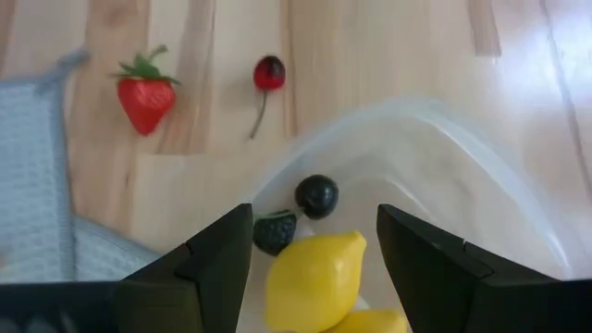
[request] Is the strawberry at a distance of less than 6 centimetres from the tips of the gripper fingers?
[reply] nope
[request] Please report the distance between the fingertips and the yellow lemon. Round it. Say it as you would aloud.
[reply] four centimetres
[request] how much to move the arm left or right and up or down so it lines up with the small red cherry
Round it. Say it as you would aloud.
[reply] left three centimetres, then up four centimetres
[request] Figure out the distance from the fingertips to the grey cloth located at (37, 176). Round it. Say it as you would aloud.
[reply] seventeen centimetres
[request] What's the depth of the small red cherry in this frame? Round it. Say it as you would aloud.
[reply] nineteen centimetres
